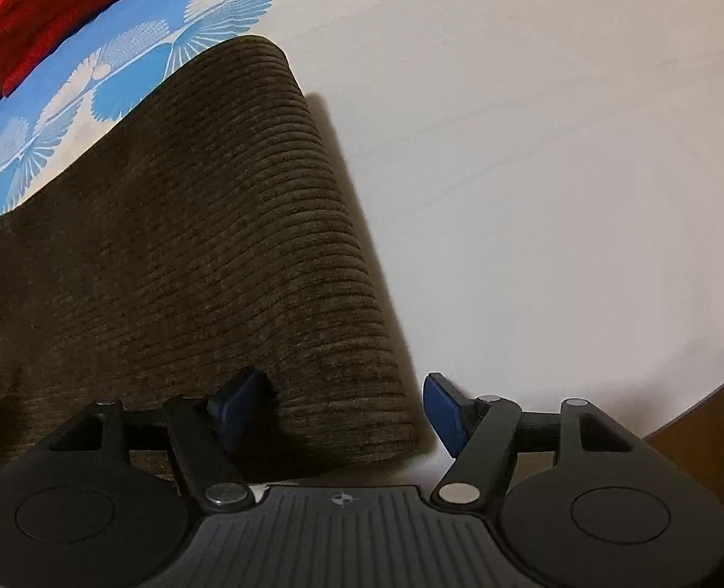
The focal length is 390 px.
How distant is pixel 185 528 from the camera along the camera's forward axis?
4.7cm

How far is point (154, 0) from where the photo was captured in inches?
18.44

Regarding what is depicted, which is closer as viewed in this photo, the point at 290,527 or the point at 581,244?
the point at 290,527

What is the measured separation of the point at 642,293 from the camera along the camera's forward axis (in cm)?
15.2

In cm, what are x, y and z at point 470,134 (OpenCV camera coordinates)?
(6.3, -9.1, 20.9)

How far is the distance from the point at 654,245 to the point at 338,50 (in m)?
0.259

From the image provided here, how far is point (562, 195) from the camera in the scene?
0.182 metres

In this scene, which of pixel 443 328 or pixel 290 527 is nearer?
pixel 290 527

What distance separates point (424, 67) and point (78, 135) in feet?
1.263

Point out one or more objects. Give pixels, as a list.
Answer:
- cloth [277,240]

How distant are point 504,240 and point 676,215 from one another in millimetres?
105

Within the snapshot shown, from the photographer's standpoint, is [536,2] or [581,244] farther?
[536,2]

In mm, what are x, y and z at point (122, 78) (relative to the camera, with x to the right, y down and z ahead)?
(-291, -264, 364)

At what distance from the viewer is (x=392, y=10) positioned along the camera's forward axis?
27.8cm

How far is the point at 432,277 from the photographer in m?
0.182

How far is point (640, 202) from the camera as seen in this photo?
0.168 m

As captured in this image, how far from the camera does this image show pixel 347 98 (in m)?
0.243

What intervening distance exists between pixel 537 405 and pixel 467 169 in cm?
12.6
